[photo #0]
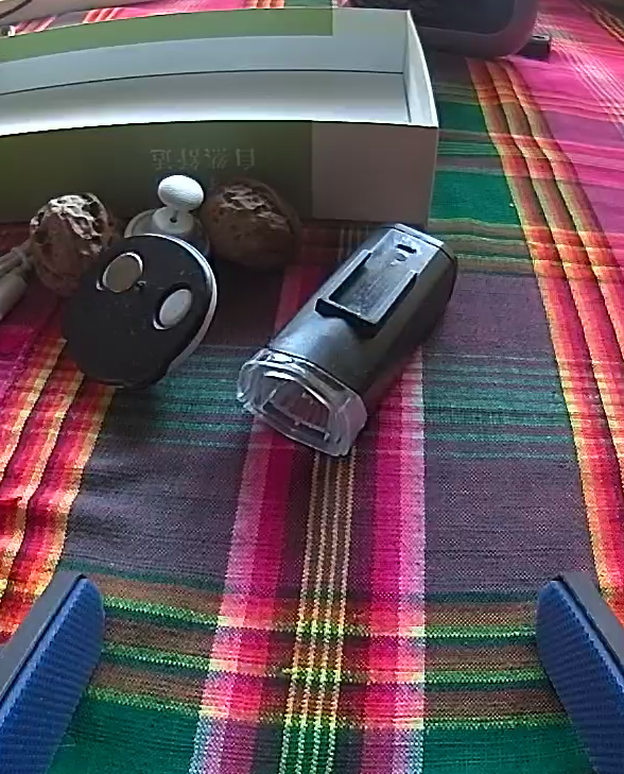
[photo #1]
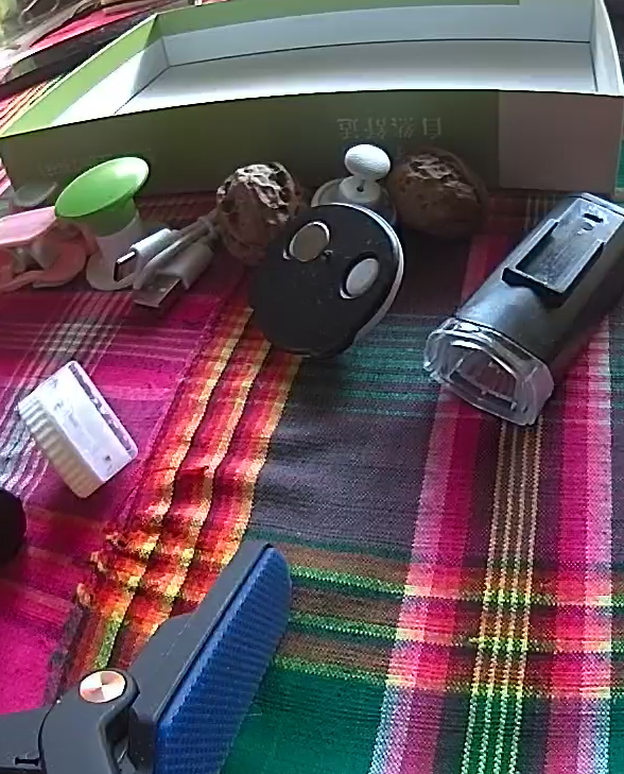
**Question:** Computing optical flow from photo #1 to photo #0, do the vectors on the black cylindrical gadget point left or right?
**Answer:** Left

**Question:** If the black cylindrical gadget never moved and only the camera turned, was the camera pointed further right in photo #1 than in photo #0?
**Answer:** No

